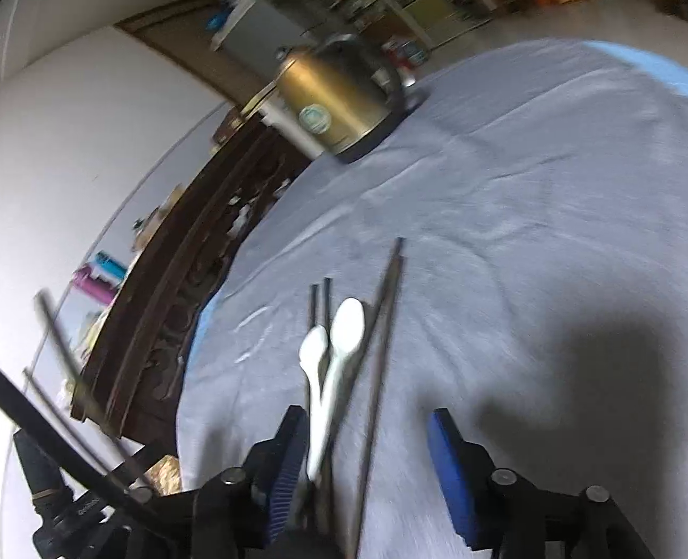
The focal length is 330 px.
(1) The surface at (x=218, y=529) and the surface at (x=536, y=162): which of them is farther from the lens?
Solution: the surface at (x=536, y=162)
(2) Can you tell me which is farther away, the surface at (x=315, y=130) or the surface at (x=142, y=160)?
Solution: the surface at (x=142, y=160)
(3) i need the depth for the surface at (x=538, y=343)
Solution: about 15.0 cm
